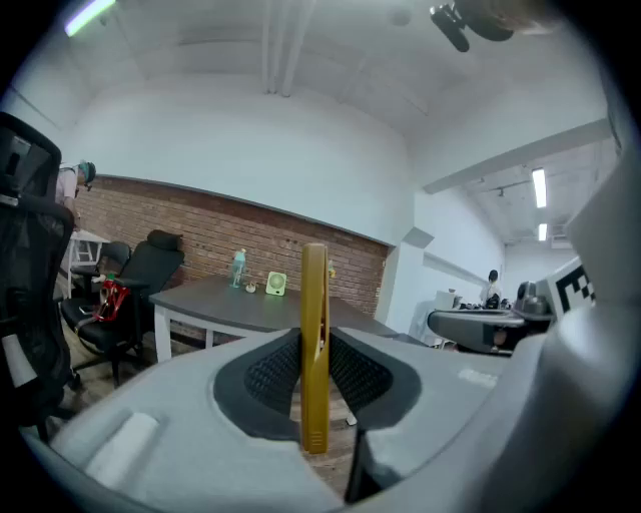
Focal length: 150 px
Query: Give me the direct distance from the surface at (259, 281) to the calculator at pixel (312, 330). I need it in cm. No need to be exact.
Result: Around 133 cm, point to point.
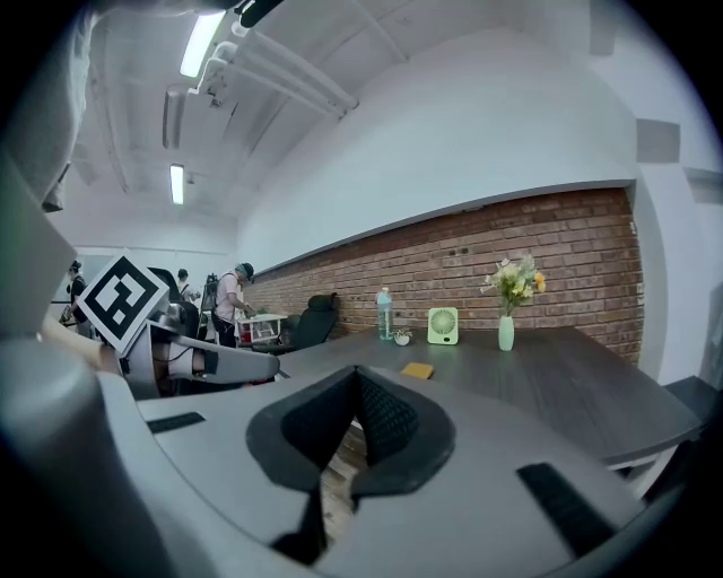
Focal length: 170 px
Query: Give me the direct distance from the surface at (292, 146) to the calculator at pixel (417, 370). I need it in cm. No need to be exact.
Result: Around 298 cm, point to point.
